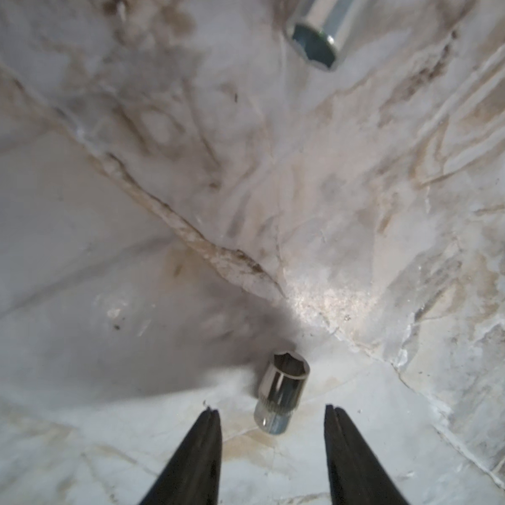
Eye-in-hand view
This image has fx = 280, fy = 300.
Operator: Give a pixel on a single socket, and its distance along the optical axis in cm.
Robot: <282, 393>, 9.8 cm
